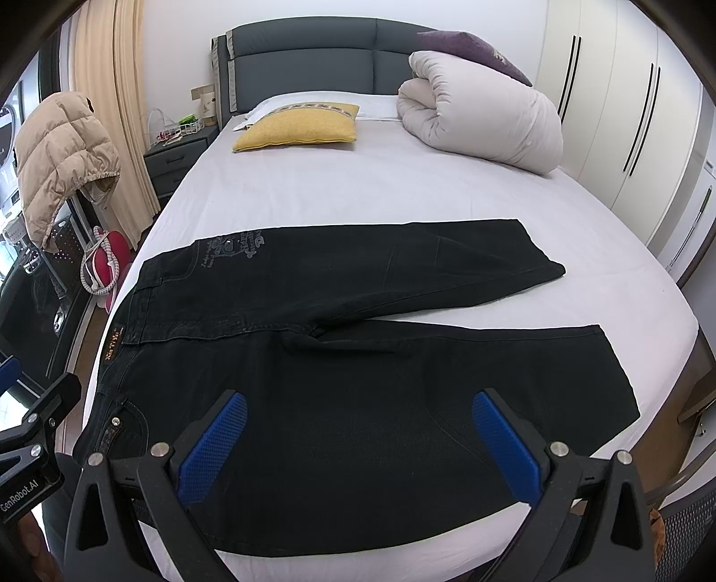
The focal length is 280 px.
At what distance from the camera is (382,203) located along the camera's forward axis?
1.760 feet

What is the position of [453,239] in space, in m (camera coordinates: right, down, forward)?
(0.164, -0.119, 0.453)

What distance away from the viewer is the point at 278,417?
0.798ft

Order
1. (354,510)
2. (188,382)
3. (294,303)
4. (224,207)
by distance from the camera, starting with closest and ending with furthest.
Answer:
(354,510), (188,382), (294,303), (224,207)

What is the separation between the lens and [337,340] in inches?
12.22

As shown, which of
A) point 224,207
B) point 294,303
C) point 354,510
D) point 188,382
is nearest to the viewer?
point 354,510

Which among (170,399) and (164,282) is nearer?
(170,399)

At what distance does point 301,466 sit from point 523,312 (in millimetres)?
365

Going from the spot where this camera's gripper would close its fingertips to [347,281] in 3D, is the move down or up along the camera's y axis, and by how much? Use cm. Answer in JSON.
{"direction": "up", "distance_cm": 7.1}

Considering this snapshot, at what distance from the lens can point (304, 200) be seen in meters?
0.535

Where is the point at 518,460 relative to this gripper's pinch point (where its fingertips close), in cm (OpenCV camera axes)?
(5.3, 1.5, -5.9)

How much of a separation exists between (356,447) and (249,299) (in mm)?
224

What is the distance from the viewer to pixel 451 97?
0.633 meters

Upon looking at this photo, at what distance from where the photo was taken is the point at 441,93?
645mm

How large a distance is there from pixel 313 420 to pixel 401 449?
89mm

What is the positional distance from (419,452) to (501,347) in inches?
6.80

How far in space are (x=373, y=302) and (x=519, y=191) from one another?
0.634m

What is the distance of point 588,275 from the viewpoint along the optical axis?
0.442 m

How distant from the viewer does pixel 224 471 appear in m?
0.201

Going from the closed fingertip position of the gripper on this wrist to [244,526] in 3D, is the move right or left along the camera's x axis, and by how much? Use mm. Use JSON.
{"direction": "left", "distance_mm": 104}

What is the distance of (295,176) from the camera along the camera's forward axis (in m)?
0.611

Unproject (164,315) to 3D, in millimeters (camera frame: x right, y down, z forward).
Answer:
(-265, 12, 300)

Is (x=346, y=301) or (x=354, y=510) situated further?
(x=346, y=301)

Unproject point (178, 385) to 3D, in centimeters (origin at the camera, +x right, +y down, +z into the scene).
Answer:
(-20.4, 8.8, 24.8)

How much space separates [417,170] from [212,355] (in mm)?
650

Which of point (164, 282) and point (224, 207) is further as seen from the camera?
point (224, 207)

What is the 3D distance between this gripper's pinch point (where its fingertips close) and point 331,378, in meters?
0.160
